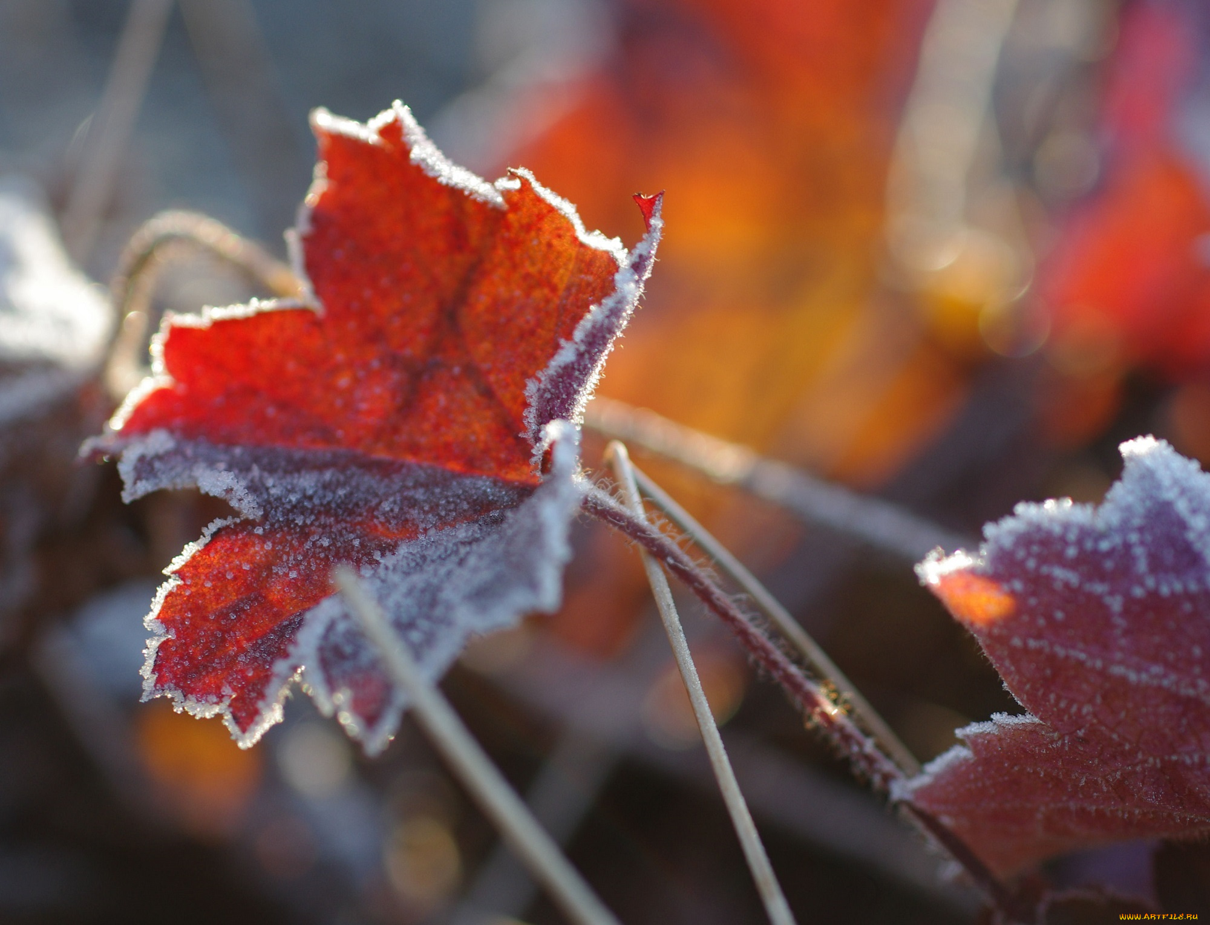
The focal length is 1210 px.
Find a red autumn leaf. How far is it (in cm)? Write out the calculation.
Pixel: (374, 428)
Opposite edges: (214, 713), (524, 171)
Span in pixels = sqrt((524 - 214)^2 + (713 - 171)^2) = 624 px
Real span: about 4.2 cm
Distance from the camera = focal length * real span / span in pixels = 1210 * 4.2 / 624 = 8.1 cm
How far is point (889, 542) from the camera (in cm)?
12.2
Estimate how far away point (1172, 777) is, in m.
0.080
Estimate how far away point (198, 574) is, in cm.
8.1
